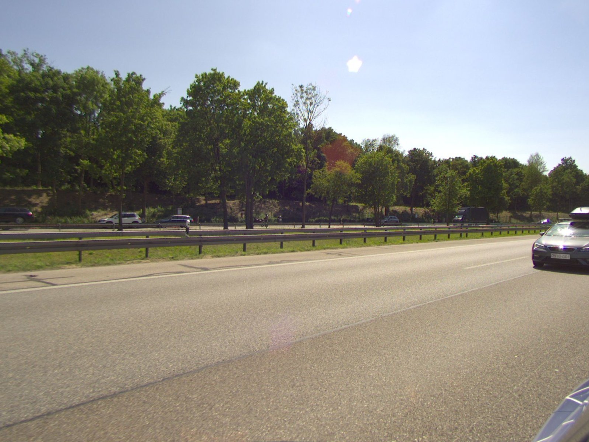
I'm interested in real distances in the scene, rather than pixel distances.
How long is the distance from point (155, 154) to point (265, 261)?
37451 mm

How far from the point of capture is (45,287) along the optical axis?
7.27 meters

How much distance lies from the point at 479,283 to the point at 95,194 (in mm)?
58414

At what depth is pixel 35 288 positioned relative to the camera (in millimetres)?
7178

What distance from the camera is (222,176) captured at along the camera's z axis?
1180 inches

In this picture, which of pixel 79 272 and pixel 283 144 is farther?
pixel 283 144

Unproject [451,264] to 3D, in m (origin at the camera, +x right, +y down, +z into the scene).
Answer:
(4.98, 1.32, 11.79)

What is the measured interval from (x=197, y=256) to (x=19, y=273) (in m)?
5.13

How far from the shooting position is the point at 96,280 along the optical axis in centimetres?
804

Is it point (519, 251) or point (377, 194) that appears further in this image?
point (377, 194)

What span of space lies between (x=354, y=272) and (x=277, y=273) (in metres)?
2.04

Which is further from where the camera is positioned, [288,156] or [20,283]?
[288,156]

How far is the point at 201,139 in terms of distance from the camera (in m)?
30.9

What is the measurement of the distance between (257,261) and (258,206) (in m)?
55.8

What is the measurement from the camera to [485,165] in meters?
55.5

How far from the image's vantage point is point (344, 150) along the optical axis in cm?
7977

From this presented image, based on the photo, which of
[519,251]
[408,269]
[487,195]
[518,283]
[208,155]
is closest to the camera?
[518,283]

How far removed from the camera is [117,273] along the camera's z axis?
919cm

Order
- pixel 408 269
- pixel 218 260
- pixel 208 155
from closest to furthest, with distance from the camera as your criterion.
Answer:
1. pixel 408 269
2. pixel 218 260
3. pixel 208 155

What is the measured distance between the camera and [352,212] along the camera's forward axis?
78266 mm

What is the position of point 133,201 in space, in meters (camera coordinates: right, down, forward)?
(-25.78, -2.97, 57.76)

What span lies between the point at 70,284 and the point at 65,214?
4503 cm

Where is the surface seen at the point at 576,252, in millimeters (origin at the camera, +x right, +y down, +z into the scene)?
(8114, 866, 10777)
